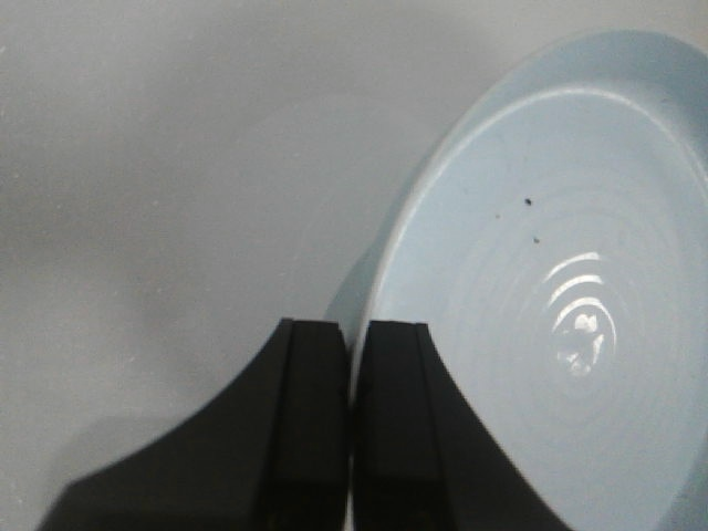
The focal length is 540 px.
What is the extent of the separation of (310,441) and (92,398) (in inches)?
4.48

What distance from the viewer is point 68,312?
158 millimetres

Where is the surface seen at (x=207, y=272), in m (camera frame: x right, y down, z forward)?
(-0.048, 0.010, 0.175)

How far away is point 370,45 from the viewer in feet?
0.642

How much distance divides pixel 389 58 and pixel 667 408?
15.3 cm

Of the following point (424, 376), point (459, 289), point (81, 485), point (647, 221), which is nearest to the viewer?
point (81, 485)

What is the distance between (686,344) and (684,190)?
5.1 cm

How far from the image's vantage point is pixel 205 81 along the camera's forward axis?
17.0 centimetres

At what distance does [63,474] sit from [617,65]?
19.6cm

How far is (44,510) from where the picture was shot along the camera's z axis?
16.1cm

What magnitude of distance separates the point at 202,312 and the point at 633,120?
0.144m

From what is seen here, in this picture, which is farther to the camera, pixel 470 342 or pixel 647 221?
pixel 647 221

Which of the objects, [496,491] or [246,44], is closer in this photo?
[496,491]

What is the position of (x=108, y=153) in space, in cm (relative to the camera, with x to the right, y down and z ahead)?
(-7.2, -2.6, 15.9)

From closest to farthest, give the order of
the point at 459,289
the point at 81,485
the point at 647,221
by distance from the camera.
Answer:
1. the point at 81,485
2. the point at 459,289
3. the point at 647,221

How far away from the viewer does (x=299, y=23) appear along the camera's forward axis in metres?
0.183

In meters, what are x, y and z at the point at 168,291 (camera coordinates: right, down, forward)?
(-0.058, 0.016, 0.171)

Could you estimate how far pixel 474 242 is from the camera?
0.472 feet

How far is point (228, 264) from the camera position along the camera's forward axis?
177mm

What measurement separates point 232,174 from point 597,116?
11.1 centimetres

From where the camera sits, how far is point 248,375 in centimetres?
9.0

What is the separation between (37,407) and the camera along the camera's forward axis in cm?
15.7
